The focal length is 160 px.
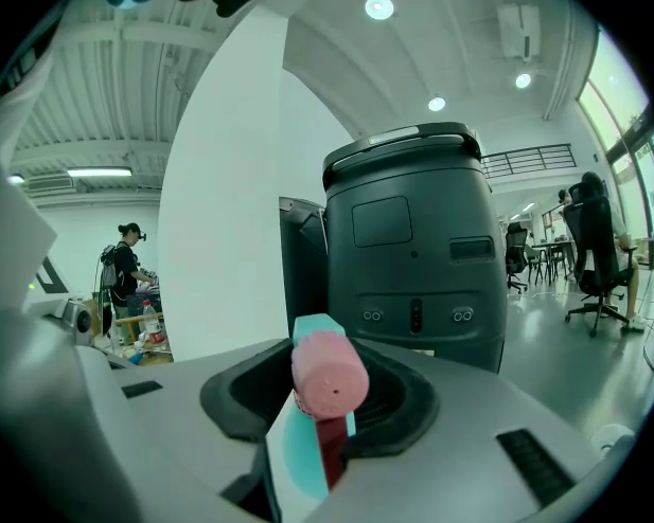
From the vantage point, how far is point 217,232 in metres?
0.251

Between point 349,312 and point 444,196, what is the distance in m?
0.406

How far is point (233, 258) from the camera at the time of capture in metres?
0.271

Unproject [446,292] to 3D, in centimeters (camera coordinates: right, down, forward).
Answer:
(28.7, 7.5, 33.1)

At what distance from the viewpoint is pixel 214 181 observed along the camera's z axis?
0.799ft

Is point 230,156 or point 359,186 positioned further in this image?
point 359,186

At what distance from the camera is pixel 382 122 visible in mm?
3821

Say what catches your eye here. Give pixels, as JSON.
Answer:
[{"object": "spray bottle", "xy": [329, 382]}]

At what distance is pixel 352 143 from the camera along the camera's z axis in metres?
0.374

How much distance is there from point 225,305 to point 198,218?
16.1 cm

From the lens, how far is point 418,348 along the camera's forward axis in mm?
352

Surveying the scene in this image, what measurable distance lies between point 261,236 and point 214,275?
12.1 centimetres

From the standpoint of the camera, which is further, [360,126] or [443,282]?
[360,126]

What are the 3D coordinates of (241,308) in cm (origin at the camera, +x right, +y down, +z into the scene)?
(-16.2, 9.0, 27.5)

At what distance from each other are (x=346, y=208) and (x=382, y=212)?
0.365 ft

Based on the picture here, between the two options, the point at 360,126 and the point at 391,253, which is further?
the point at 360,126

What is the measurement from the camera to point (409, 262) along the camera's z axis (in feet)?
1.216

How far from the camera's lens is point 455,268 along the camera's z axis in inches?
12.77
